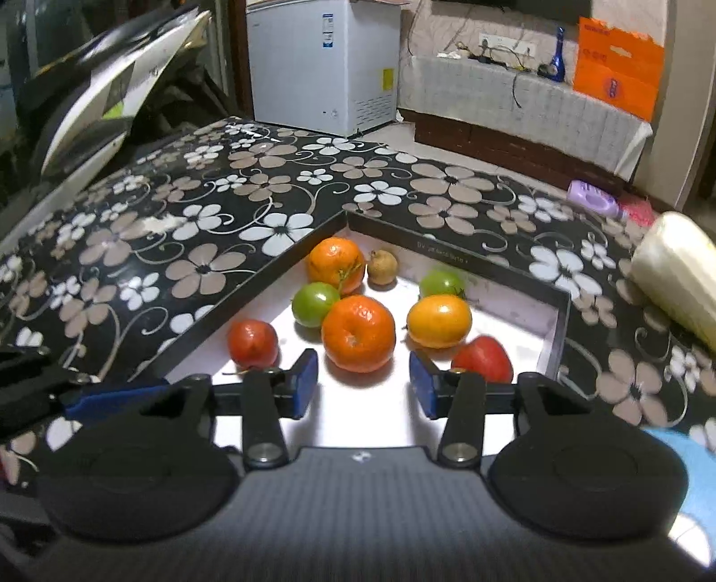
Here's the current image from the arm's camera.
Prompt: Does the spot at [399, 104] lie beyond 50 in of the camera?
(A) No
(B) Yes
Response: B

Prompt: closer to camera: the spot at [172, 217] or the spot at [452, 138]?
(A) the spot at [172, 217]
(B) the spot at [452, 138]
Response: A

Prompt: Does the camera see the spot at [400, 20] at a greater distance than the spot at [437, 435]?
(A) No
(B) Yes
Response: B

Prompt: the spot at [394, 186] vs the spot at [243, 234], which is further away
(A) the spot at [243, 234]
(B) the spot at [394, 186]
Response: B

